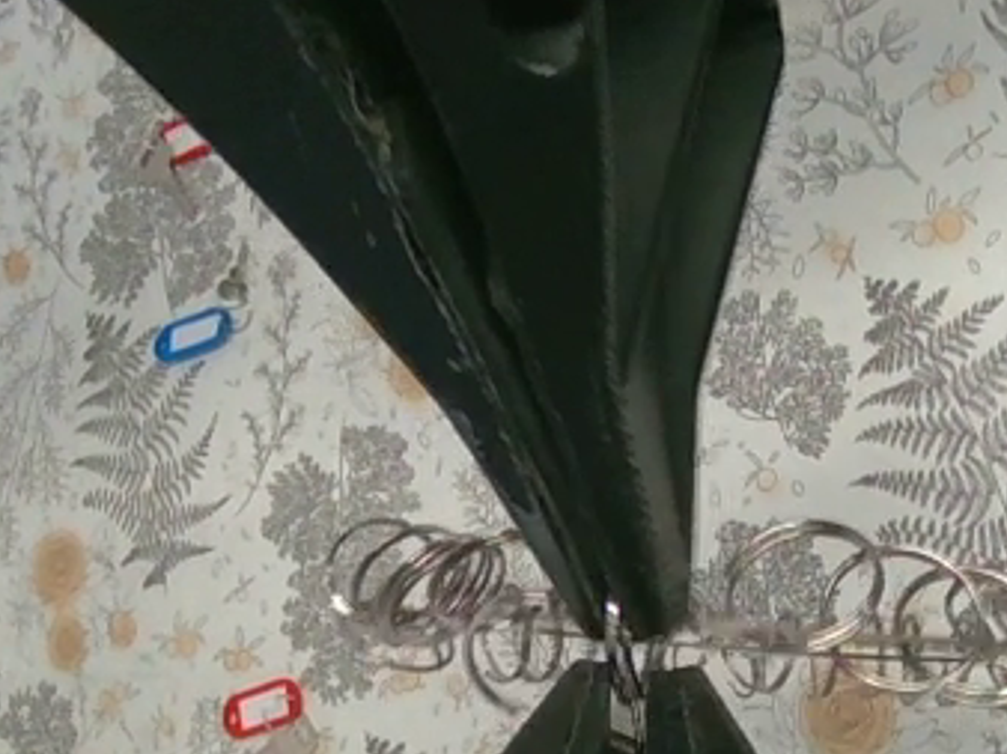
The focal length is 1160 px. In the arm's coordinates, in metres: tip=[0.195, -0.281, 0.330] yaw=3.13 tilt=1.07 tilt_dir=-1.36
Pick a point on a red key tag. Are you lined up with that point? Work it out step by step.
Red key tag: at (272, 704)
Spot straight below the gripper: (618, 687)
Gap right in the image ~ -0.314 m
Gap up in the image ~ 0.000 m
Image right, in the arm's axes = (cos(yaw), sin(yaw)) = (cos(3.13), sin(3.13)) = (-1.000, 0.012)
Image up, in the arm's axes = (-sin(yaw), cos(yaw)) = (-0.012, -1.000)
Move = gap right * image right + gap up * image up = -0.314 * (-1.000, 0.012) + 0.000 * (-0.012, -1.000) = (0.314, -0.004) m
Target = tip + move = (0.195, -0.281) + (0.314, -0.004) = (0.509, -0.285) m
Length of the move = sqrt(0.314**2 + (-0.004)**2) = 0.314 m
Lined up (within 0.02 m)? 0.314 >= 0.02, so no
